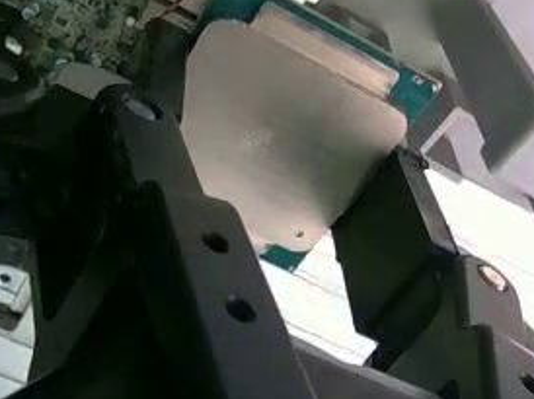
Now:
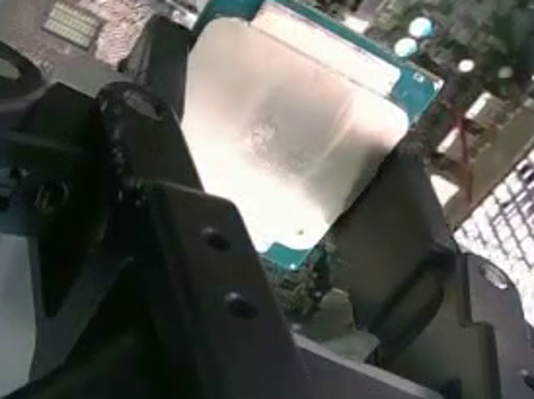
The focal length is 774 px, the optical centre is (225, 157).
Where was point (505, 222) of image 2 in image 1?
hidden
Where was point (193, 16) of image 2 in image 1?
out of view
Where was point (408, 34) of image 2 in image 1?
out of view
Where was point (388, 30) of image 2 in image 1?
out of view
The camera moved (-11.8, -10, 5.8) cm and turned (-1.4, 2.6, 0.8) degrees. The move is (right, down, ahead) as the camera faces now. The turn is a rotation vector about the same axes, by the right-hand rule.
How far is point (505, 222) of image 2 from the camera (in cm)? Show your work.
Same point in image 1: hidden, so can't triangulate
Depth by eye ≈ 27.7 cm
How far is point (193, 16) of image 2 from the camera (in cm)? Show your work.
Same point in image 1: out of view, so can't triangulate
Depth by eye ≈ 28.9 cm
